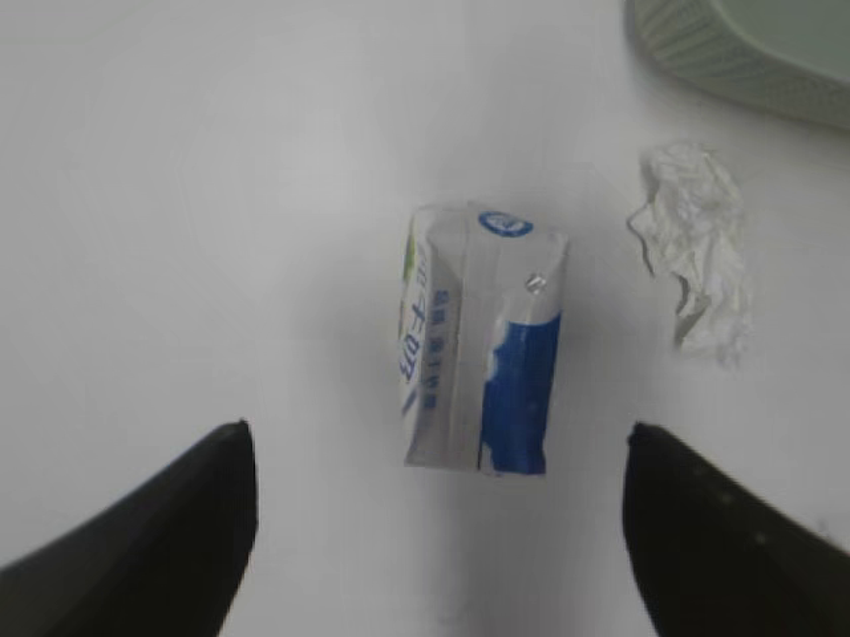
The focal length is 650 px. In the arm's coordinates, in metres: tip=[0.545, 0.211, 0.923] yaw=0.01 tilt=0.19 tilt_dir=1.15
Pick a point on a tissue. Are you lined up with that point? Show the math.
Tissue: at (688, 226)
Going straight down, the gripper lands at: (421, 382)
Error right in the picture ≈ 0.104 m
Error up in the picture ≈ 0.037 m
Picture right, in the arm's axes = (cos(yaw), sin(yaw)) = (cos(0.01), sin(0.01)) = (1.000, 0.010)
Picture up, in the arm's axes = (-sin(yaw), cos(yaw)) = (-0.010, 1.000)
Move = error right × picture right + error up × picture up = 0.104 × (1.000, 0.010) + 0.037 × (-0.010, 1.000) = (0.104, 0.038) m
Goal = tip + move = (0.545, 0.211) + (0.104, 0.038) = (0.649, 0.249) m
Length of the move = √(0.104² + 0.038²) = 0.111 m
Lined up (within 0.02 m)? 0.111 ≥ 0.02, so no
